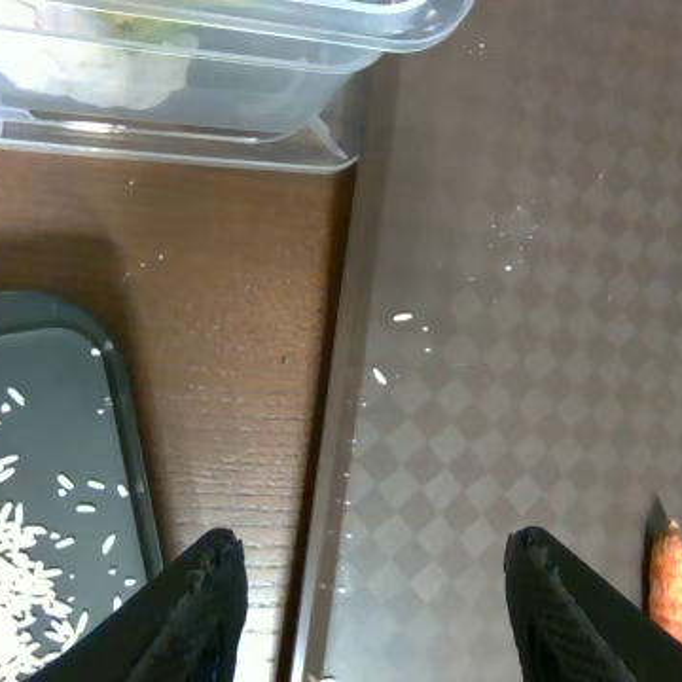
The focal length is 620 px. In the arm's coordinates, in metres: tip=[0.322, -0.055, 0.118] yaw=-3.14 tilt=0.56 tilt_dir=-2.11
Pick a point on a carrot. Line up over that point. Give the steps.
Carrot: pixel (675, 612)
Going straight down, the gripper lands at: (254, 443)
Error right in the image ≈ 0.166 m
Error up in the image ≈ -0.071 m
Image right, in the arm's axes = (cos(yaw), sin(yaw)) = (cos(-3.14), sin(-3.14)) = (-1.000, -0.002)
Image up, in the arm's axes = (-sin(yaw), cos(yaw)) = (0.002, -1.000)
Move = error right · image right + error up · image up = 0.166 · (-1.000, -0.002) + (-0.071) · (0.002, -1.000) = (-0.166, 0.071) m
Target = tip + move = (0.322, -0.055) + (-0.166, 0.071) = (0.156, 0.016) m
Length of the move = √((-0.166)² + 0.071²) = 0.181 m
Lined up before the move (within 0.02 m)? 0.181 ≥ 0.02, so no
